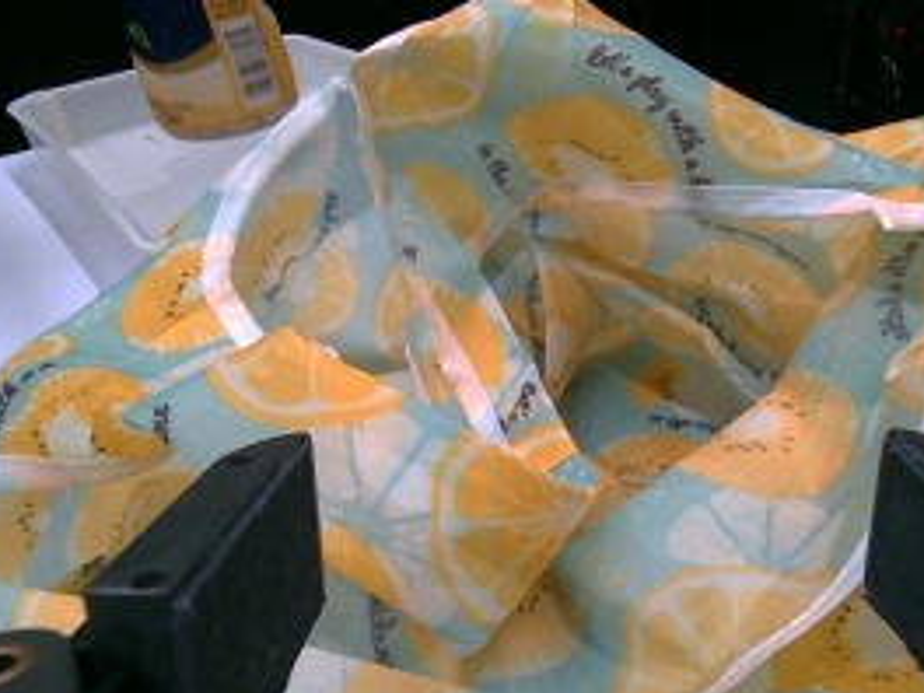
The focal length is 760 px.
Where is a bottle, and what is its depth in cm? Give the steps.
Position in the image: (211, 61)
Edges: (138, 70), (292, 70)
Apparent size = 292 - 138 = 154 px
True size ~ 6.1 cm
Distance = focal length * true size / apparent size = 760 * 6.1 / 154 = 30.1 cm
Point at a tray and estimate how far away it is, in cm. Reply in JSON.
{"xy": [138, 169], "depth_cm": 48.3}
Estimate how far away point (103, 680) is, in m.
0.063
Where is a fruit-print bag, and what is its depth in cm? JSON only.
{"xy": [596, 299], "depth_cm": 23.2}
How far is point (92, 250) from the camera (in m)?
0.399
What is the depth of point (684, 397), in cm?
24.8
